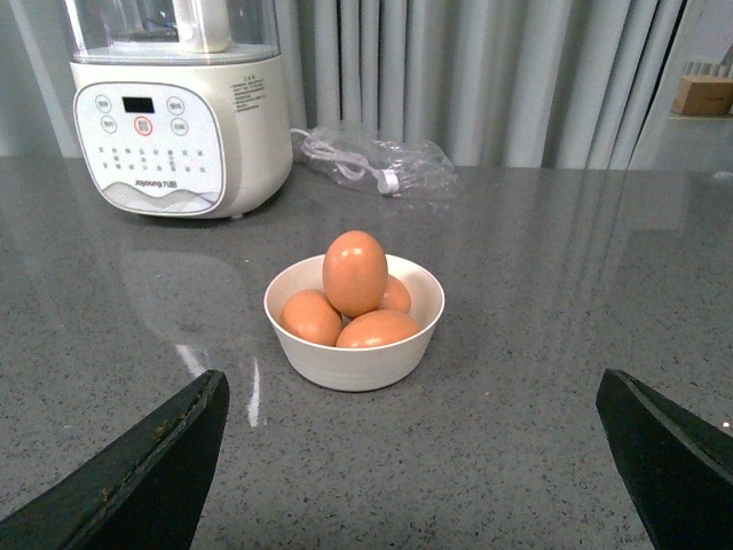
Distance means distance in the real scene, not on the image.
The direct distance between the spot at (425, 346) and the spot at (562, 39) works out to 21.5 inches.
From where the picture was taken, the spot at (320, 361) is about 10.6 inches away.
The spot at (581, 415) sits 10.8 inches from the camera.
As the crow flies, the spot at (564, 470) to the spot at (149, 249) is 16.3 inches.
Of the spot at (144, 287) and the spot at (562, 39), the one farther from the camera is the spot at (562, 39).
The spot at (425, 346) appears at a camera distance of 11.4 inches.
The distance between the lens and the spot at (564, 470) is 9.5 inches.
